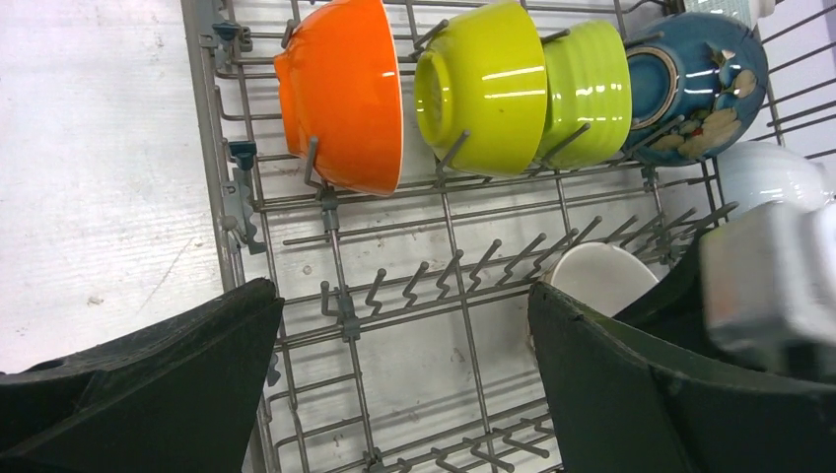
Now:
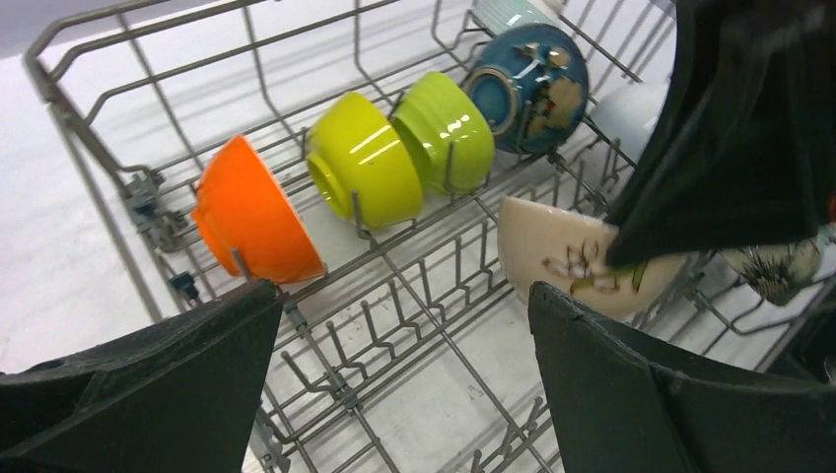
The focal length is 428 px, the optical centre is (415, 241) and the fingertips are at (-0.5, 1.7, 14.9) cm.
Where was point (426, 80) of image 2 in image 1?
[595, 29]
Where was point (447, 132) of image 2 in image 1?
[582, 93]
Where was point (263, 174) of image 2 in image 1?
[387, 62]
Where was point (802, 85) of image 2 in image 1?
out of view
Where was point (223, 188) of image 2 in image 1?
[328, 51]
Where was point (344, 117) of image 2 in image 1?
[497, 33]
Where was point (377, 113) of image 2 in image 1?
[537, 46]
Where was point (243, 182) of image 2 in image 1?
[358, 60]
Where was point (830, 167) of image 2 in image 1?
out of view
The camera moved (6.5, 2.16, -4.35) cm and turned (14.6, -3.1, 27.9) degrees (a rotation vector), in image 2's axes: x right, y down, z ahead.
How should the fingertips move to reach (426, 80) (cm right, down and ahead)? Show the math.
In image 1: (595, 29)
Lens distortion: small
Corrected for the turn = (595, 29) rotated by (-14.6, 3.1, -27.9) degrees = (515, 89)
Disparity in x = 515 - 426 = 89 px
Pixels from centre = 515 - 415 = 100 px
Depth = (focal length * move right - pixels from centre * move ahead) / disparity = (428 * 6.5 - 100 * (-4.35)) / 89 = (2782 - (-435)) / 89 = 3217 / 89 = 36.1 cm
Right of the camera = (x - centre x) * depth / focal length = (426 - 415) * 36.1 / 428 = 0.9 cm
Down from the camera = (y - centre y) * depth / focal length = (80 - 241) * 36.1 / 428 = -13.6 cm
From the fingertips = (right, down, depth) - fingertips = (0.9, -13.6, 36.1) - (-0.5, 1.7, 14.9) = (1.4, -15.3, 21.2) cm
Between the fingers? no
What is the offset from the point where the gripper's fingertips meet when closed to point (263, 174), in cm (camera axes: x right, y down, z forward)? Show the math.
In image 1: (387, 62)
Lens distortion: small
Corrected for the turn = (387, 62) rotated by (-14.6, 3.1, -27.9) degrees = (361, 202)
Disparity in x = 361 - 263 = 98 px
Pixels from centre = 361 - 415 = -54 px
Depth = (focal length * move right - pixels from centre * move ahead) / disparity = (428 * 6.5 - (-54) * (-4.35)) / 98 = (2782 - 234.9) / 98 = 2547.1 / 98 = 26.0 cm
Right of the camera = (x - centre x) * depth / focal length = (263 - 415) * 26.0 / 428 = -9.2 cm
Down from the camera = (y - centre y) * depth / focal length = (174 - 241) * 26.0 / 428 = -4.1 cm
From the fingertips = (right, down, depth) - fingertips = (-9.2, -4.1, 26.0) - (-0.5, 1.7, 14.9) = (-8.7, -5.8, 11.1) cm
Between the fingers? no
